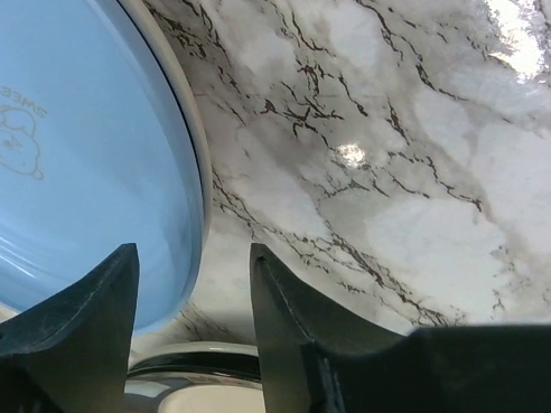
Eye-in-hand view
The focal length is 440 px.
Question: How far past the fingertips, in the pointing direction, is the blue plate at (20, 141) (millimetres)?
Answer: Approx. 50 millimetres.

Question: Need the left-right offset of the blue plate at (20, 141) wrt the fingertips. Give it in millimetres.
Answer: Left 71 millimetres.

